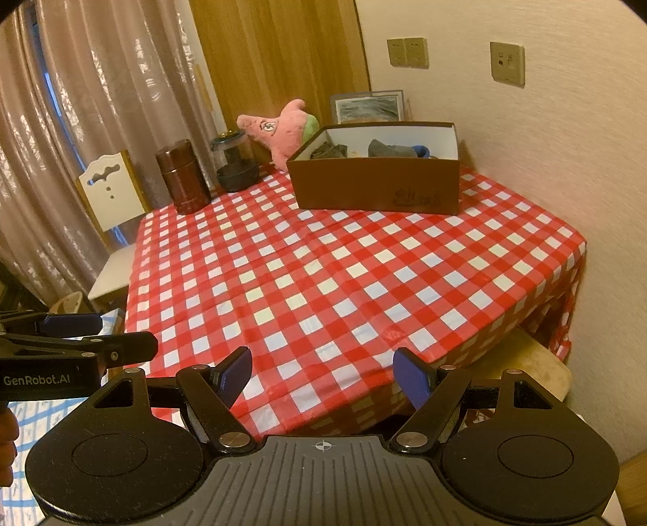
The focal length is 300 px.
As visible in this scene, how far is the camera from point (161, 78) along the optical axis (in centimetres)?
113.9

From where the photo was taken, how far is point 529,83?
1.258 ft

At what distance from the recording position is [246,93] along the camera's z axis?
74.6 centimetres

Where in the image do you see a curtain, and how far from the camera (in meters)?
(93, 121), 1.099 meters

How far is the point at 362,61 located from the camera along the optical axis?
81.0 centimetres

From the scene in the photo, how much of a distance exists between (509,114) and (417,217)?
1.042 feet

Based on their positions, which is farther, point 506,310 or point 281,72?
point 281,72

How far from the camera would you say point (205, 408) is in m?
0.067

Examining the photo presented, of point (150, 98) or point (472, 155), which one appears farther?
point (150, 98)

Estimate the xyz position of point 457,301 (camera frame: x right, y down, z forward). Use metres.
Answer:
(0.186, 0.030, 0.393)

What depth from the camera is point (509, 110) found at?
46.8cm

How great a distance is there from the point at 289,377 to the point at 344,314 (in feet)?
0.394

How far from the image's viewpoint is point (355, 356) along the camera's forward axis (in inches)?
14.35

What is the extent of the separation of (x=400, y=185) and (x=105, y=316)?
1.154 m

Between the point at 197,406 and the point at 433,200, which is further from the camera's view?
the point at 433,200

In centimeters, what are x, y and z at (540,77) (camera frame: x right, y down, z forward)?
(40.1, -37.2, 35.2)

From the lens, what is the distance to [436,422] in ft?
0.201

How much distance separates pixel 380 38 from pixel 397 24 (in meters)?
0.103
